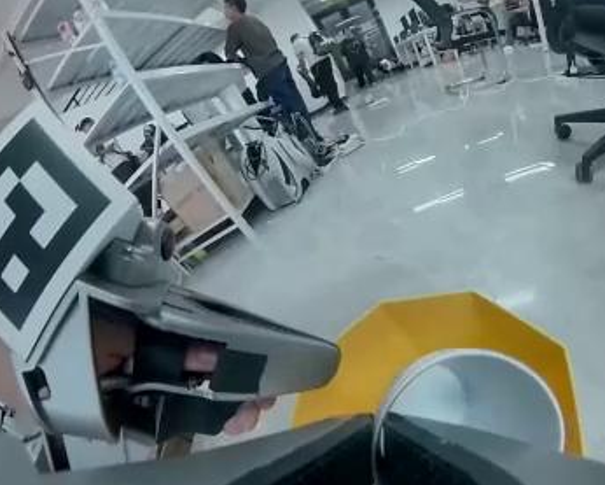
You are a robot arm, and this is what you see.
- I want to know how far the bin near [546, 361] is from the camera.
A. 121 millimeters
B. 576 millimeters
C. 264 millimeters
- A
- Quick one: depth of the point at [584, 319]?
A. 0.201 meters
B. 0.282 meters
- B
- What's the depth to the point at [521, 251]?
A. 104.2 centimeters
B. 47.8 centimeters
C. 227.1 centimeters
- B
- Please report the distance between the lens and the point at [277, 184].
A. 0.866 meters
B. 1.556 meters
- B
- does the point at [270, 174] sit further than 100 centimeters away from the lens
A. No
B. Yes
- B
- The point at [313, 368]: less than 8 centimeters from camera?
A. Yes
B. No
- B
